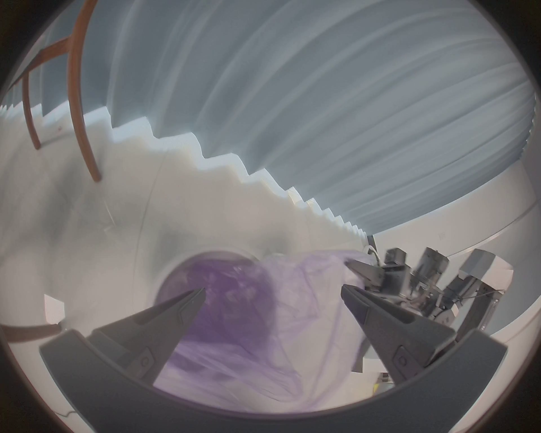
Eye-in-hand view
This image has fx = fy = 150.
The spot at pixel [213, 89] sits 34.3 cm from the camera.
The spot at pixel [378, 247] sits 167.4 cm from the camera.
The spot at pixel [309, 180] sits 77.6 cm from the camera.
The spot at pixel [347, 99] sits 33.9 cm from the camera.
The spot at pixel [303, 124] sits 44.1 cm from the camera.
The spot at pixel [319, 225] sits 96.1 cm from the camera.
